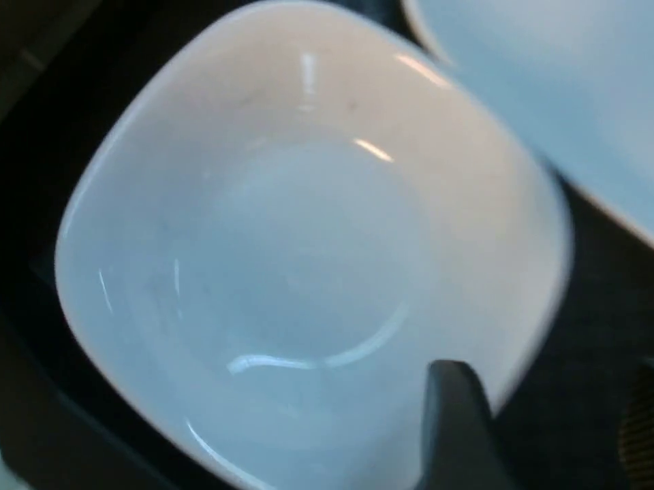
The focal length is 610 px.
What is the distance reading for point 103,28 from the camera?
0.587 feet

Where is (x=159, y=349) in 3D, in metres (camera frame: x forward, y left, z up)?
(0.160, 0.044, -0.027)

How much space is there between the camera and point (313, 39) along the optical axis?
0.169 metres

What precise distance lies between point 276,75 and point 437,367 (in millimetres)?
97

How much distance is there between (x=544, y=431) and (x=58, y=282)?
0.444 ft

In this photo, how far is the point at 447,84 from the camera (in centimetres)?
16.8

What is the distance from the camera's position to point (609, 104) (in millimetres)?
181

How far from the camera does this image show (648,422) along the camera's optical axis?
0.346 ft

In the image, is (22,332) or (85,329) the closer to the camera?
(85,329)

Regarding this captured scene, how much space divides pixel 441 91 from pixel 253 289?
76 mm

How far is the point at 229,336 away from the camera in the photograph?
0.173 m

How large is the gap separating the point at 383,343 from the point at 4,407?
0.109 meters

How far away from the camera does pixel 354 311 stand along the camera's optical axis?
6.93 inches

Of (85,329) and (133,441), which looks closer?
(85,329)

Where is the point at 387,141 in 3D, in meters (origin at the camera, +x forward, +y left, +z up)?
(0.176, -0.017, 0.029)

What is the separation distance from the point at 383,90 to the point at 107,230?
8.3 cm

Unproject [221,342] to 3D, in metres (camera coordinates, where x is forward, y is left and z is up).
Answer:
(0.172, 0.030, -0.027)

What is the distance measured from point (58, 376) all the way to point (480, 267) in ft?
0.399

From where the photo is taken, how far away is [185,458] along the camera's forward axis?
174 millimetres

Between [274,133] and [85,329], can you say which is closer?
[85,329]

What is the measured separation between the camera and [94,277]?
0.153 m
